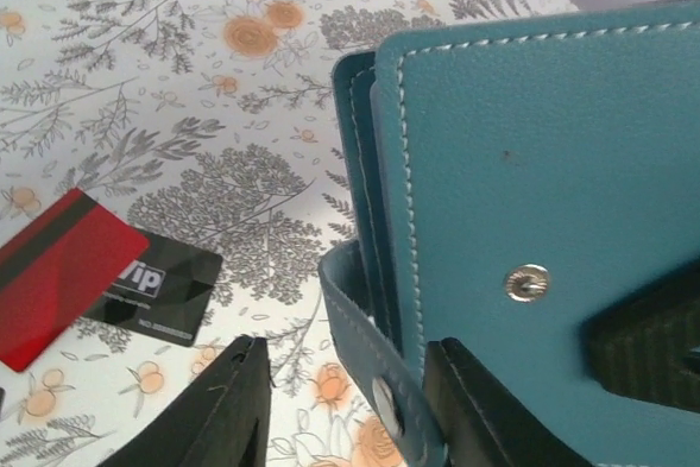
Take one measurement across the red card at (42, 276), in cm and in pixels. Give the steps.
True size ≈ 5.3 cm
Endpoints: (9, 241), (80, 315)
Size in pixels = √((80 − 9)² + (315 − 241)²) = 103 px
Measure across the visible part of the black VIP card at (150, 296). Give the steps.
True size ≈ 5.1 cm
Endpoints: (139, 332), (169, 239)
Size in pixels = √((169 − 139)² + (332 − 239)²) = 98 px
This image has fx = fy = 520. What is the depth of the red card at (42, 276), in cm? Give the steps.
Distance = focal length × true size / size in pixels = 520 × 5.3 / 103 = 26.8 cm
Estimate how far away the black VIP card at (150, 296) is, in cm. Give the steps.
Distance = focal length × true size / size in pixels = 520 × 5.1 / 98 = 27.1 cm
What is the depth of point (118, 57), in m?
0.338
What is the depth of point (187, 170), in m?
0.313
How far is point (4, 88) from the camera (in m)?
0.302
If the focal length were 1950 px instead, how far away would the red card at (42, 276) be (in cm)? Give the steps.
Distance = focal length × true size / size in pixels = 1950 × 5.3 / 103 = 100.3 cm
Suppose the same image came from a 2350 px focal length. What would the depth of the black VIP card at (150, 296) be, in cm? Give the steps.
Distance = focal length × true size / size in pixels = 2350 × 5.1 / 98 = 122.3 cm
